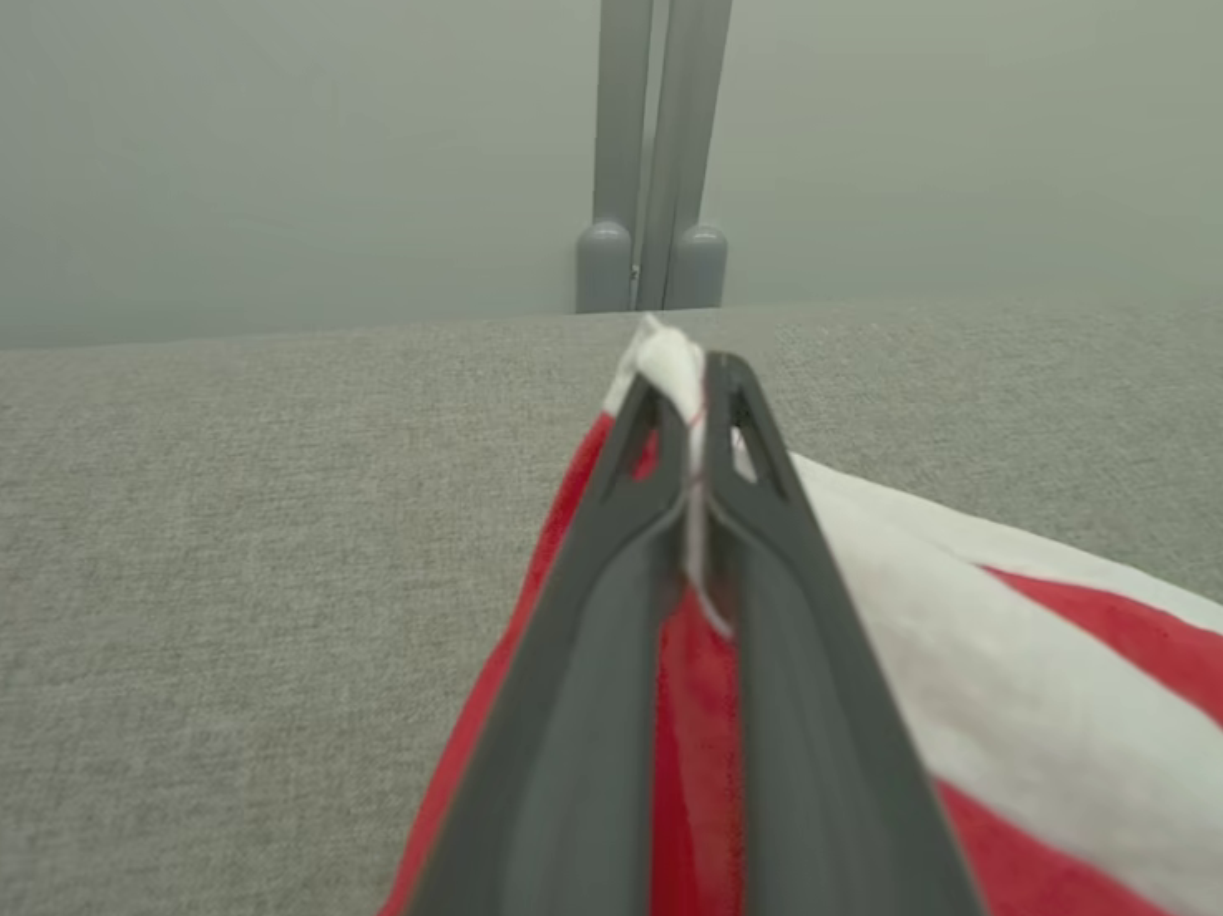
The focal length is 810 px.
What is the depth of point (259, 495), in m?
0.199
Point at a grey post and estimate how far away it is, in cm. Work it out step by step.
Pixel: (677, 97)
Edges: (600, 34), (726, 43)
Span in pixels = √((726 − 600)² + (43 − 34)²) = 126 px
True span ≈ 7.9 cm
Depth = focal length × true span ÷ span in pixels = 810 × 7.9 ÷ 126 = 50.8 cm
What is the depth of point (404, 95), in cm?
49.2
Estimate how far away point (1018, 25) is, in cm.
53.8
